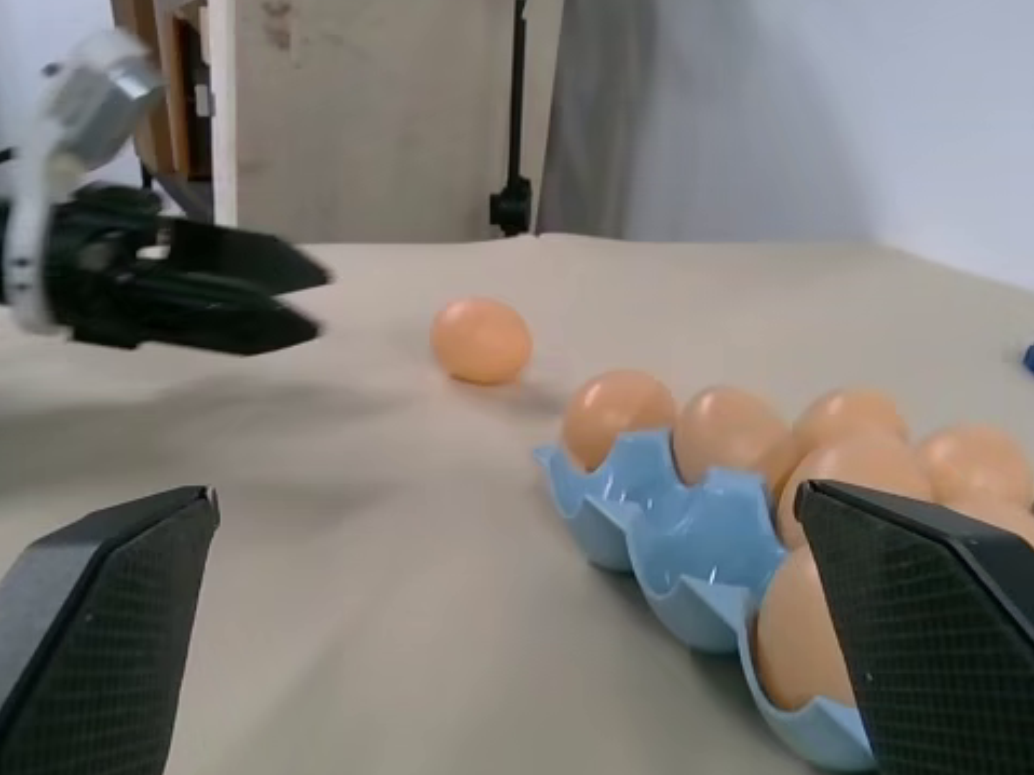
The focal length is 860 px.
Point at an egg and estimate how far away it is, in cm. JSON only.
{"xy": [478, 335], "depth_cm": 41.4}
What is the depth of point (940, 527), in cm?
7.9
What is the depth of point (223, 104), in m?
1.04
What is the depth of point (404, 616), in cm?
24.9
